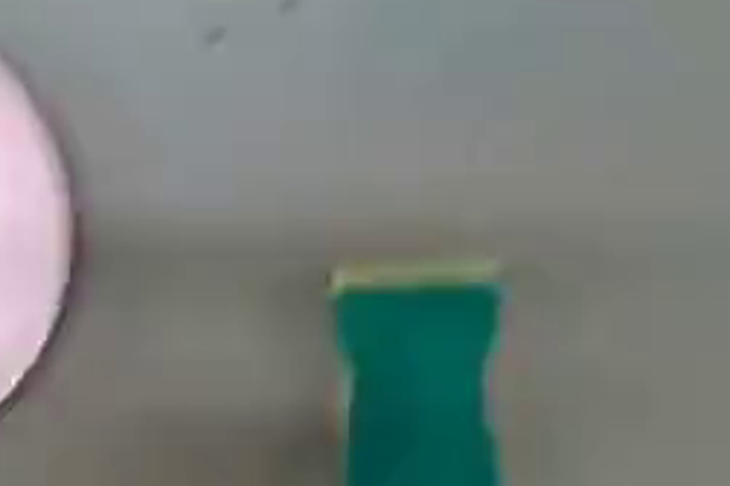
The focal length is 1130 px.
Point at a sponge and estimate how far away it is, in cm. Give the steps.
Location: (417, 321)
Edge pixels: (350, 385), (484, 385)
Apparent size = 484 - 350 = 134 px
Physical size ≈ 5.7 cm
Depth = focal length * physical size / apparent size = 1130 * 5.7 / 134 = 48.1 cm
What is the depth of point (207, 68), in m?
0.46
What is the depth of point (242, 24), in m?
0.46
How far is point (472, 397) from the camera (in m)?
0.47
